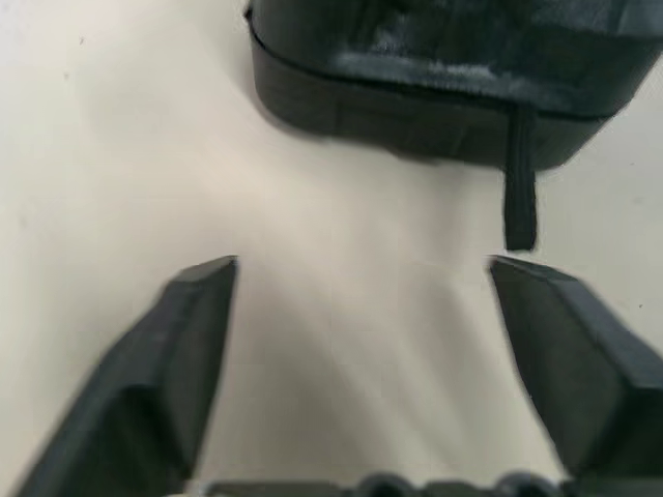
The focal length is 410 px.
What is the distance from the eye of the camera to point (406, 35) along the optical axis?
11.9cm

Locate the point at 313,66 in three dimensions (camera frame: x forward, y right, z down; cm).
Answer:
(12.7, -0.6, -5.8)

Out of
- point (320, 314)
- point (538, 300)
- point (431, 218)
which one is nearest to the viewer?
point (538, 300)

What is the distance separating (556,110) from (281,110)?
93 millimetres

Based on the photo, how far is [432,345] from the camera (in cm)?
11.4

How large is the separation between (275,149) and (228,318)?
0.252 ft

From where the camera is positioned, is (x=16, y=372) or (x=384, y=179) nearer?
(x=16, y=372)

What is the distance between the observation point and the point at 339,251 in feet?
0.413

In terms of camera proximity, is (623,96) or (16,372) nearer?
(16,372)

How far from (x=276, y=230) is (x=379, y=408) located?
0.197 ft

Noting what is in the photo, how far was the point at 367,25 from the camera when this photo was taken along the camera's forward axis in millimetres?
118

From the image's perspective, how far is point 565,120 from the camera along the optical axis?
0.434ft

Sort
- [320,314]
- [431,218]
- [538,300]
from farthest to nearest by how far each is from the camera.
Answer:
1. [431,218]
2. [320,314]
3. [538,300]

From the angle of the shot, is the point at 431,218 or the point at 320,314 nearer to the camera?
the point at 320,314

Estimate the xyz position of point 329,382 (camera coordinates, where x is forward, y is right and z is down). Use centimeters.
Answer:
(11.0, 0.0, 3.6)

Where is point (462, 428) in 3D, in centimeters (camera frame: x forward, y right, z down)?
(10.3, 3.3, 4.5)

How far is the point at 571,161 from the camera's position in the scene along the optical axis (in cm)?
16.0

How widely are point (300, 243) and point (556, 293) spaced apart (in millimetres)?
73

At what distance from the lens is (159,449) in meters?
0.066

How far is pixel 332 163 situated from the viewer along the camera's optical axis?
0.146m

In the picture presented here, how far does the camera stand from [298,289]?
0.385 feet

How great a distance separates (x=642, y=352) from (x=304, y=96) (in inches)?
4.53

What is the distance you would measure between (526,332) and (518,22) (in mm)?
90
